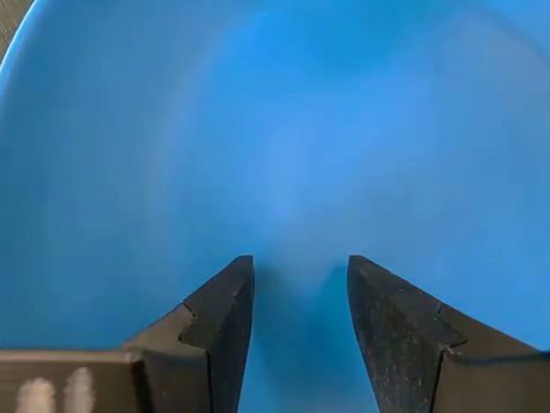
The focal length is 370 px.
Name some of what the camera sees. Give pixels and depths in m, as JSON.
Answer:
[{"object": "plate", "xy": [291, 137], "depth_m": 0.120}]

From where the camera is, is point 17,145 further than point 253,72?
No

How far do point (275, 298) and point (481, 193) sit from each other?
79 mm

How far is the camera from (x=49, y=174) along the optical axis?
99 millimetres

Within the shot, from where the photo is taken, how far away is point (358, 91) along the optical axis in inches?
5.00

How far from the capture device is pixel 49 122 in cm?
10.0

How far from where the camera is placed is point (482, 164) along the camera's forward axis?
5.06 inches

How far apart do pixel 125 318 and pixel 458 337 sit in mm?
82

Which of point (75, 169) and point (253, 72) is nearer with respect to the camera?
point (75, 169)

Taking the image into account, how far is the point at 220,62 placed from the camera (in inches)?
4.79

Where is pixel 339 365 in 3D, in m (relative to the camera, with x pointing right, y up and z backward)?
(0.019, -0.047, -0.109)

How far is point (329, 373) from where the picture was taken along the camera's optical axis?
4.25 inches

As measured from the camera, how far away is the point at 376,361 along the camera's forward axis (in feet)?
0.28

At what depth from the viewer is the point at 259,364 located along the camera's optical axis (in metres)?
0.11

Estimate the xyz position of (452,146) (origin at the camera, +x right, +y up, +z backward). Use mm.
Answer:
(61, 21, -128)

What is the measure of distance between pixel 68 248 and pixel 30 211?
0.01 meters

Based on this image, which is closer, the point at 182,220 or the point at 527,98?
the point at 182,220

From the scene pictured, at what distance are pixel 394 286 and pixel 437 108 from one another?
0.250ft
